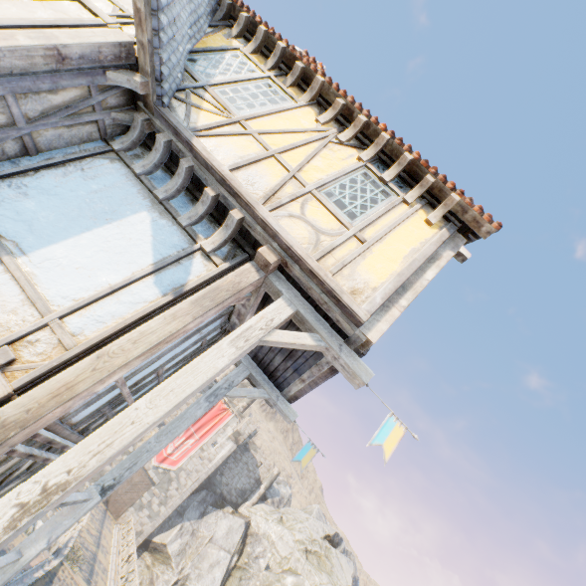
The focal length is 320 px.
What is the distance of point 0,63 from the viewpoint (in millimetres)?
3269

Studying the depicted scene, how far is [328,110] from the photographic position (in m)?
5.53

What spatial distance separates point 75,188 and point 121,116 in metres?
1.25

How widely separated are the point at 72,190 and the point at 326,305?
347 centimetres

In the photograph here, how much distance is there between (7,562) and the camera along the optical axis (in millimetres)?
3674

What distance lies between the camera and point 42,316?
314cm

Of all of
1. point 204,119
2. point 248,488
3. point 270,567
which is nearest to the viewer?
point 204,119

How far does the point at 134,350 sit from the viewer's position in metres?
3.11

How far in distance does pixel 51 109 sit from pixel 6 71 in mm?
518

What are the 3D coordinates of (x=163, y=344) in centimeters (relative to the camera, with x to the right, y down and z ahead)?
(-135, 54, 335)

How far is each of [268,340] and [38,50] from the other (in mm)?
4007

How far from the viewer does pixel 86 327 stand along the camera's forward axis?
325 cm

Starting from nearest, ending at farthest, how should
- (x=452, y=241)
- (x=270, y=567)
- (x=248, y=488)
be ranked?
(x=452, y=241) < (x=270, y=567) < (x=248, y=488)

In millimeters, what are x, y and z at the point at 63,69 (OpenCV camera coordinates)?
(-2658, -2597, 3668)

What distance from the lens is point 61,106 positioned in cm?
389

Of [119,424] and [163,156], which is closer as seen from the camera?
[119,424]

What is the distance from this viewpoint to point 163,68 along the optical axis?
4.00 metres

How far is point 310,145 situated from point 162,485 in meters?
36.1

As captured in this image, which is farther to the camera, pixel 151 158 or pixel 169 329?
pixel 151 158

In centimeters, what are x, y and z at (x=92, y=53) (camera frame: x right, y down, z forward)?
(-238, -285, 375)

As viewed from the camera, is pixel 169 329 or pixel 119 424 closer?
pixel 119 424

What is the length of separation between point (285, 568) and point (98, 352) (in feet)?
127

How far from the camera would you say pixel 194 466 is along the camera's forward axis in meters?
33.1
